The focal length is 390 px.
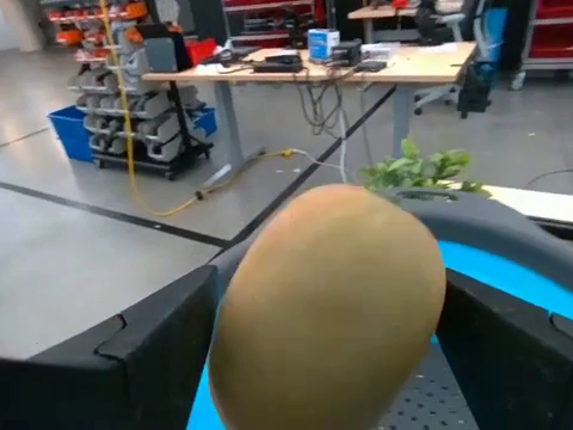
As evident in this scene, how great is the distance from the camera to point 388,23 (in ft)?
13.082

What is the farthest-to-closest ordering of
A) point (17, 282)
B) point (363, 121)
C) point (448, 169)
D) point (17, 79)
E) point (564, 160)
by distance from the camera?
point (17, 79)
point (363, 121)
point (564, 160)
point (17, 282)
point (448, 169)

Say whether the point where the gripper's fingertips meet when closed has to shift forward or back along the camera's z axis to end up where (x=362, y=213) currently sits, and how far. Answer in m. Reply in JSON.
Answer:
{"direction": "back", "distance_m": 0.028}

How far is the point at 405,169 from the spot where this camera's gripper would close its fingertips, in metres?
0.386

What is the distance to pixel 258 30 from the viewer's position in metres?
4.597

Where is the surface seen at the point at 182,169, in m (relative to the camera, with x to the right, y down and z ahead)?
(-0.795, -0.350, 2.959)

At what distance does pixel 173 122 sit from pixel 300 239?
2.996m

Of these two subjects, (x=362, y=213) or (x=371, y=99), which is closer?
(x=362, y=213)

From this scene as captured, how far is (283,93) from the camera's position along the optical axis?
13.247ft

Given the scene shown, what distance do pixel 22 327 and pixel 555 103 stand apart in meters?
4.016

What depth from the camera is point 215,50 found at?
2.448 meters

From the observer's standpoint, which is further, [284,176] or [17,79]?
[17,79]

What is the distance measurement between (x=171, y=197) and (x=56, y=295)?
95.4 centimetres

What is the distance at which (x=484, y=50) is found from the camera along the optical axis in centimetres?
304.8

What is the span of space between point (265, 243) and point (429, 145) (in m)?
2.951

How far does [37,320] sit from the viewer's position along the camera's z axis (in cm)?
176.3

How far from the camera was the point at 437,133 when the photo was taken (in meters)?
2.949

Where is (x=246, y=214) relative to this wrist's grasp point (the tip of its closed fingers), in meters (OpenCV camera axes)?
(-0.251, -0.024, 2.228)

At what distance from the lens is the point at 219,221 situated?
90.81 inches

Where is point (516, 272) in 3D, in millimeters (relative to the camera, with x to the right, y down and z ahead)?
(106, 27, 175)

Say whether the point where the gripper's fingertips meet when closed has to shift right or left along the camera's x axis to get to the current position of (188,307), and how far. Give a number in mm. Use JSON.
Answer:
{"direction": "left", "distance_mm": 32}

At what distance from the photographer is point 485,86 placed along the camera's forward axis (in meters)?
1.709

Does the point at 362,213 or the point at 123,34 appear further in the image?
the point at 123,34

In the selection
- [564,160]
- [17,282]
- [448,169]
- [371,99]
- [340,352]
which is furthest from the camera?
[371,99]

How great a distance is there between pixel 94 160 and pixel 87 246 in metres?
1.262

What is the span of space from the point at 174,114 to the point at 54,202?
1058 mm

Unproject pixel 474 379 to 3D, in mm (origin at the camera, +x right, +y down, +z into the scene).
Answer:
(41, 36, 83)
